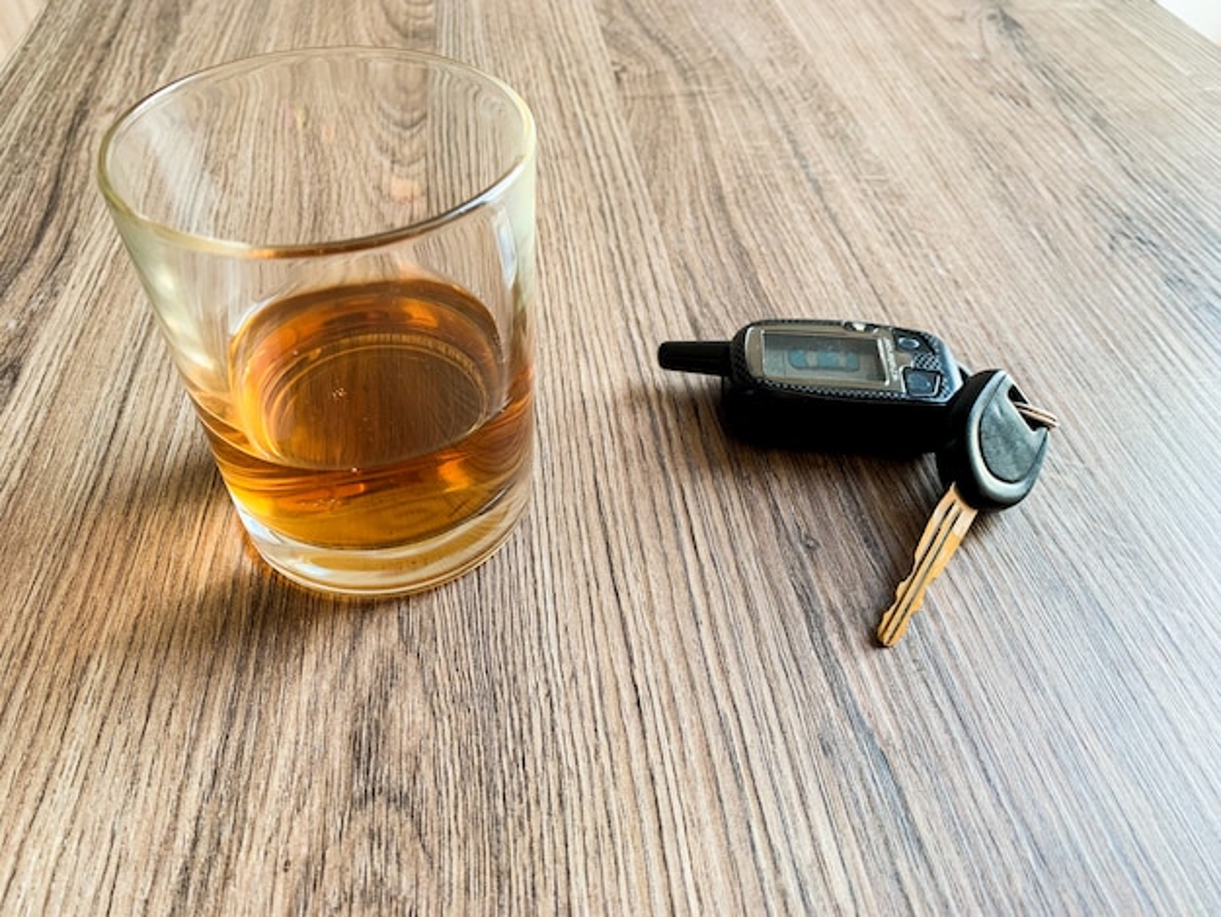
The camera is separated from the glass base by 32.7 cm.
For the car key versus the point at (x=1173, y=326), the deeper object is the point at (x=1173, y=326).
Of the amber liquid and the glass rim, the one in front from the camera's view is the glass rim.
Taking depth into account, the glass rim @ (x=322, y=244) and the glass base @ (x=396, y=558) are 7.9 cm apart.
